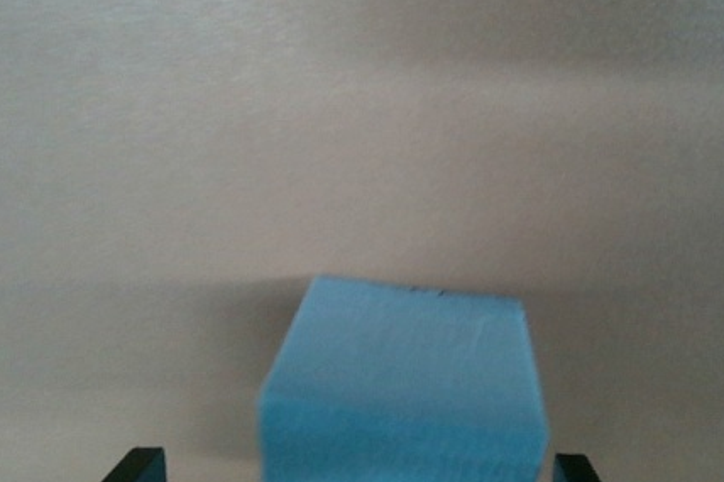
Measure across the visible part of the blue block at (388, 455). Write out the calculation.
Physical span ≈ 5.7 cm
Endpoints: (262, 441), (537, 472)
Span in pixels = √((537 − 262)² + (472 − 441)²) = 277 px
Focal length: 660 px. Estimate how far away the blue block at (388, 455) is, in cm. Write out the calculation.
Distance = focal length × physical span / span in pixels = 660 × 5.7 / 277 = 13.6 cm
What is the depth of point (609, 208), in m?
0.169
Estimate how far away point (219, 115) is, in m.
0.167
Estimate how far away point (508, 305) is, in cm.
17.6
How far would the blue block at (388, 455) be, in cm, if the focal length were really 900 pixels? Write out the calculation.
Distance = focal length × physical span / span in pixels = 900 × 5.7 / 277 = 18.5 cm
